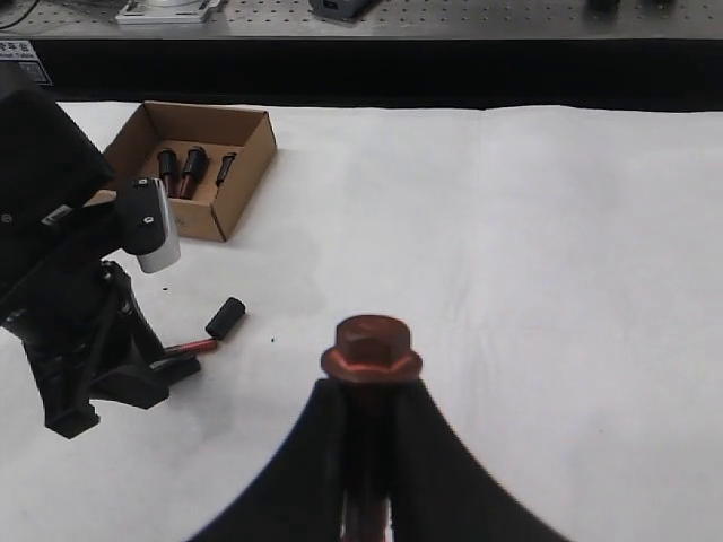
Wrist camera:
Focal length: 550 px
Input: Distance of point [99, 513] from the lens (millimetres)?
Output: It's about 384 millimetres away.
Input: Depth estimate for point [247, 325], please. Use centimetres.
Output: Estimated at 47.2 centimetres.
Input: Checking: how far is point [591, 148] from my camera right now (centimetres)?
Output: Close to 57.3 centimetres.
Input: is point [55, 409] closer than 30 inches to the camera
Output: Yes.
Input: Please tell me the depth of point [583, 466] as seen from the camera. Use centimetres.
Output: 37.7 centimetres from the camera.
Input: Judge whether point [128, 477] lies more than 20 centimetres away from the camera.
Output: Yes.
